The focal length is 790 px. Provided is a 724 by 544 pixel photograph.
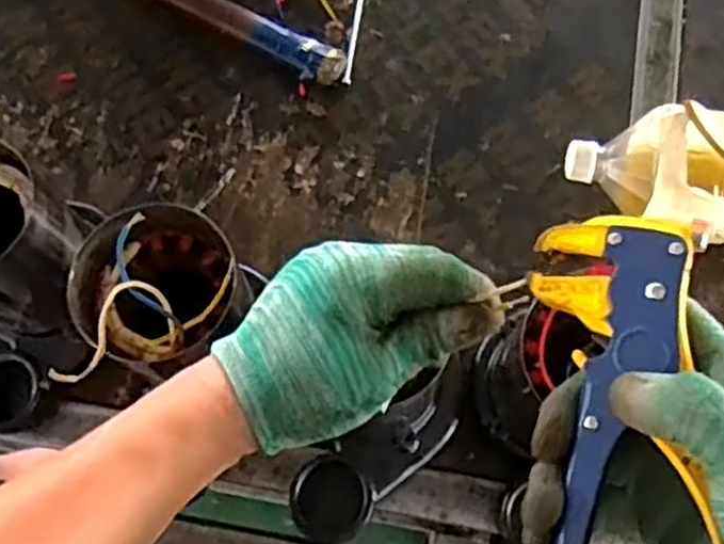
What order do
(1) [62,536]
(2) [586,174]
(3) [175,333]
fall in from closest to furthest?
(1) [62,536]
(3) [175,333]
(2) [586,174]

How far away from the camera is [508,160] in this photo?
63.8 cm

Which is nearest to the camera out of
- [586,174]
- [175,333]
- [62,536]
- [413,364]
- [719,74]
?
[62,536]

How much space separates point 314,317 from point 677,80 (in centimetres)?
44.9

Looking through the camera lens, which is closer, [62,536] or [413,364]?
[62,536]

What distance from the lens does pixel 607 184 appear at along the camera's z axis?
0.602 m

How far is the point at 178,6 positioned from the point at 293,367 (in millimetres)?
433

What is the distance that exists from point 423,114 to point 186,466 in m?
0.391

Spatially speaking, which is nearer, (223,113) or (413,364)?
(413,364)

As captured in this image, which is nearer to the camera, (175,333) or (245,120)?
(175,333)

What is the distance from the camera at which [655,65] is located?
656mm

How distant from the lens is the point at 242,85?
0.660 metres

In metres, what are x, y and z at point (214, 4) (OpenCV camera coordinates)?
(-0.125, -0.228, 0.668)

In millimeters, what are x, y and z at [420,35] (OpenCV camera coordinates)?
(51, -205, 676)

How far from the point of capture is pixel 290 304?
0.368 m

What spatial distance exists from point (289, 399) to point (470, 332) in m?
0.091

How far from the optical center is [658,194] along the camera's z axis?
1.810ft

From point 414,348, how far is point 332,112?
33.2cm

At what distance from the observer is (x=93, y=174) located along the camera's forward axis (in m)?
0.651

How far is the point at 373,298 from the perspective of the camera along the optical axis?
0.363m

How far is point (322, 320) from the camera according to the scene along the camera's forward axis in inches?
14.14

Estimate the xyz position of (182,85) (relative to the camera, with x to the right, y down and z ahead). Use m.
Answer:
(-0.150, -0.157, 0.663)

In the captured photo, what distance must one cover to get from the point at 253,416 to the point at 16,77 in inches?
18.04
